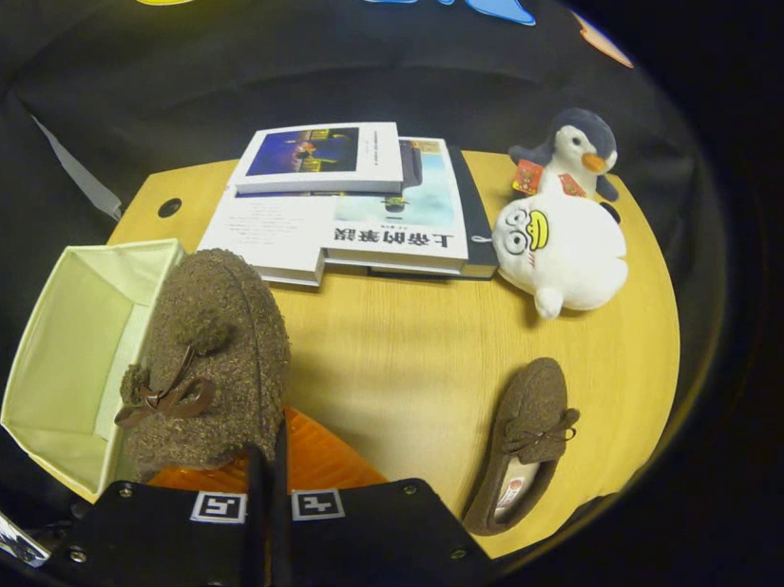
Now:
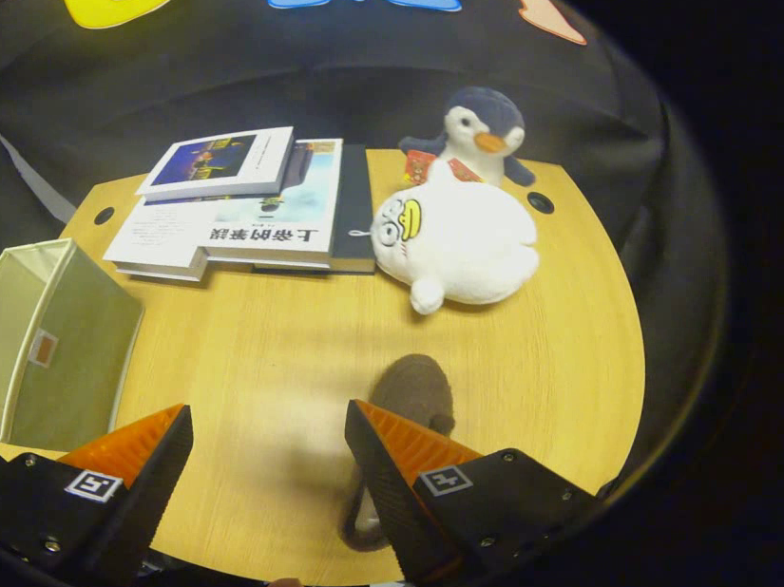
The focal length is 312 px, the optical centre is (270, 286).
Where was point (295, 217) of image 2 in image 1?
[424, 220]
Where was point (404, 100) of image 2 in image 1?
[489, 102]
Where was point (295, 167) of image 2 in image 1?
[408, 166]
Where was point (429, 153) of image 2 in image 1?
[536, 164]
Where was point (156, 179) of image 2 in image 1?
[250, 169]
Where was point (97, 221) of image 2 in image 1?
[161, 214]
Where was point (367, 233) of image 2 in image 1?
[489, 239]
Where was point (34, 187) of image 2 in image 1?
[75, 176]
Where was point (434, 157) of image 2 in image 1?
[541, 168]
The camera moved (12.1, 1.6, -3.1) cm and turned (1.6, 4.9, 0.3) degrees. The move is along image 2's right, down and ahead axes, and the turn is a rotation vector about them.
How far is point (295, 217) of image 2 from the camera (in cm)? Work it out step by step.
Same point in image 1: (424, 220)
Lens distortion: too large to triangulate
Depth ≈ 37.4 cm
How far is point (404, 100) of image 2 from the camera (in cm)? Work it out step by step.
Same point in image 1: (489, 102)
Lens distortion: too large to triangulate
Depth ≈ 44.2 cm
